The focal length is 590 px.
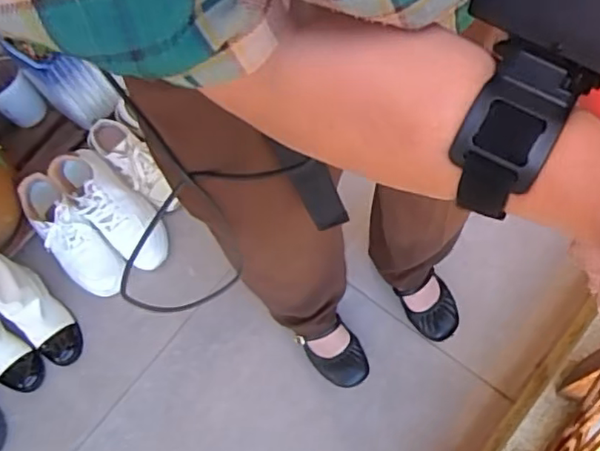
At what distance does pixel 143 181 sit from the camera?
3.975ft

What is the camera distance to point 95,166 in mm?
1165

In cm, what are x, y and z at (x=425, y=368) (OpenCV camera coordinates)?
(23.3, 26.4, 104.3)

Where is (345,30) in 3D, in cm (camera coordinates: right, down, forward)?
(1.9, -7.7, 25.2)

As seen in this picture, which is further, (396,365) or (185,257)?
(185,257)

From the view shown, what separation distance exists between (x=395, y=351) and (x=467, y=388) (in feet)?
0.480

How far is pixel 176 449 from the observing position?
1061 millimetres

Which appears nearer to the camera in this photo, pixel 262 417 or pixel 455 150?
pixel 455 150

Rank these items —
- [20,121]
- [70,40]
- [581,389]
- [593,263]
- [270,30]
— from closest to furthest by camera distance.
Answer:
[70,40] < [270,30] < [593,263] < [581,389] < [20,121]

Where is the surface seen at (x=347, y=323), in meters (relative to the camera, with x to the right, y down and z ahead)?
(0.092, 0.187, 1.092)

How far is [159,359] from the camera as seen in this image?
3.738 feet

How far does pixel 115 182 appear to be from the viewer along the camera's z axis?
1175 millimetres

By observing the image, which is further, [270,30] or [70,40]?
[270,30]

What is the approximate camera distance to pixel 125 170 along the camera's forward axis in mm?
1265

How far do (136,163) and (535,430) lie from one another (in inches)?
34.77

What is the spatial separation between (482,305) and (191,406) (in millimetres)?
584

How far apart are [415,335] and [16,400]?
0.774 meters

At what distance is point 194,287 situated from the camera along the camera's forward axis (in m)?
1.175

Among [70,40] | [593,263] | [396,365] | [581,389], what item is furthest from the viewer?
[396,365]

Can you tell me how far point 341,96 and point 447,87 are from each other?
0.140 feet

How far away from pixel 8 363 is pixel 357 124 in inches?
42.92

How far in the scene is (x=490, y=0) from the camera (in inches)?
9.86

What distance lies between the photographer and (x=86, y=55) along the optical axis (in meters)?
0.216
